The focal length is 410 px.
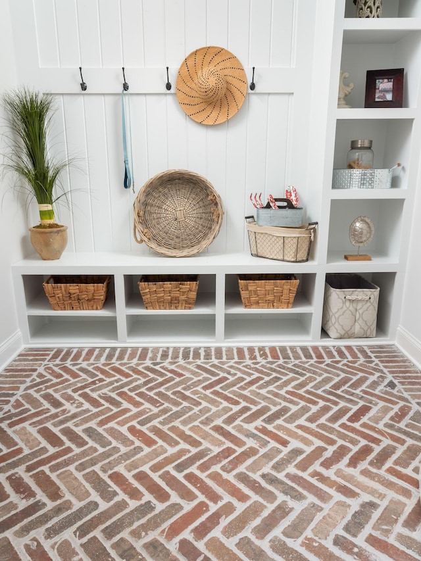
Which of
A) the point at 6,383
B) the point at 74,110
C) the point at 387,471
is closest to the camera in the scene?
the point at 387,471

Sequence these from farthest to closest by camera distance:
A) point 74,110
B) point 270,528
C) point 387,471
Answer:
point 74,110 > point 387,471 > point 270,528

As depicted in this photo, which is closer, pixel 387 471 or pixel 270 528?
pixel 270 528

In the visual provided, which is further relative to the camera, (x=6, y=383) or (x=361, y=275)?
(x=361, y=275)

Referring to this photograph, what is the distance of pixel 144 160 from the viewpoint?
9.75ft

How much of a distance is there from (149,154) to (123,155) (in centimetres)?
19

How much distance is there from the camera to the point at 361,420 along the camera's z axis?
6.58 ft

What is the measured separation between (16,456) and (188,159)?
2145 millimetres

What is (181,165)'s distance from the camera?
9.80 feet

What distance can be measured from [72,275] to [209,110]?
5.05ft

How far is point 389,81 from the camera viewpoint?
2.59m

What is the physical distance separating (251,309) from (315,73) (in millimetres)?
1647

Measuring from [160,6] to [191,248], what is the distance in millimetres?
1608

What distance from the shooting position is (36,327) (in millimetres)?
2979

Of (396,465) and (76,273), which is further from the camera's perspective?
(76,273)

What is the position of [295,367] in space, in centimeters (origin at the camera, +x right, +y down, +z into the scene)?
(52, 54, 253)

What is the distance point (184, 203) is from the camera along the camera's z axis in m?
2.95

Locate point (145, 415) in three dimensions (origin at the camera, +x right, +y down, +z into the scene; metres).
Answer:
(-0.33, 0.67, 2.05)

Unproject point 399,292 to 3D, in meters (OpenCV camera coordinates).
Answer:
(1.28, 0.08, 2.79)

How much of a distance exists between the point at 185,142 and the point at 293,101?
0.81 meters

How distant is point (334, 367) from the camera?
99.8 inches

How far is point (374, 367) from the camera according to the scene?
2.53 metres

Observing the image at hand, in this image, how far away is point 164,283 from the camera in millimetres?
2727
